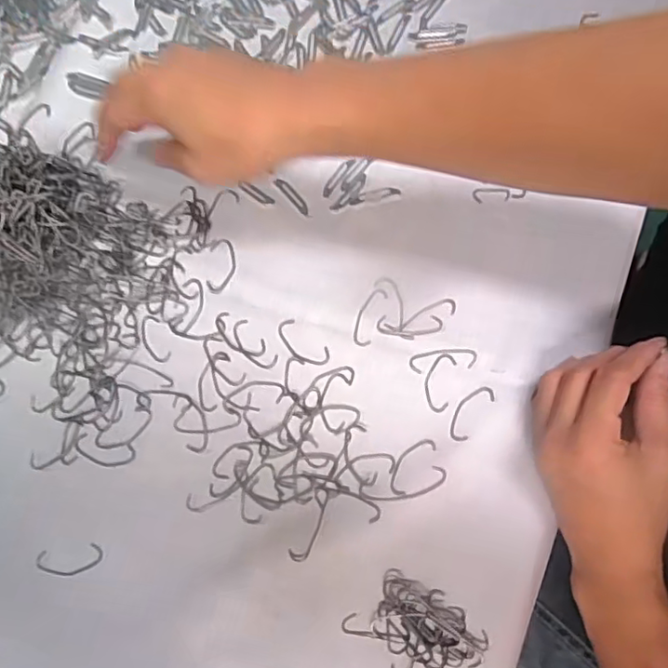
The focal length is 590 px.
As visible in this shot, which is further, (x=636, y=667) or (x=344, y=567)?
(x=344, y=567)

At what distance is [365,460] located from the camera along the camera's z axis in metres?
0.346

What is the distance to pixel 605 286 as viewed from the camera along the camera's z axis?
1.222 feet

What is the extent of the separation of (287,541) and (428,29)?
1.202 ft

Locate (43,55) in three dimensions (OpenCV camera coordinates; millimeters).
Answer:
(-204, -191, 460)

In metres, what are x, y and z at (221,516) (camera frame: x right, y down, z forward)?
(-0.067, 0.110, 0.338)

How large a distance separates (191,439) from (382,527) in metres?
0.129

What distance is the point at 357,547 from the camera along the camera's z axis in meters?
0.325

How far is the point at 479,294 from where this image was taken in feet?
1.254

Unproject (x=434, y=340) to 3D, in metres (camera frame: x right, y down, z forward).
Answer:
(0.064, 0.006, 0.373)

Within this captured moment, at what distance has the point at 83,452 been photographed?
14.04 inches

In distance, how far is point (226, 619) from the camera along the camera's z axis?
12.41 inches

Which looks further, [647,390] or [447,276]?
[447,276]

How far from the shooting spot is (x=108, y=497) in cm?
34.6

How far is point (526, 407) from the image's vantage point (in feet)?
1.160

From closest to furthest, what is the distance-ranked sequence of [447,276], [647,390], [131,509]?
[647,390] < [131,509] < [447,276]

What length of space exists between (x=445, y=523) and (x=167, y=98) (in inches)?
10.61

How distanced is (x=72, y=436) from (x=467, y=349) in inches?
9.90

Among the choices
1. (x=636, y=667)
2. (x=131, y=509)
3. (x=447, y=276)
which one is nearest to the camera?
(x=636, y=667)

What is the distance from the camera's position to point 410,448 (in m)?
0.347

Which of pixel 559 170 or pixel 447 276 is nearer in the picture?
pixel 559 170

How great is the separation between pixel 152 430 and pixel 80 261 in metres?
0.124

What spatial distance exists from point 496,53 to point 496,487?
219 millimetres
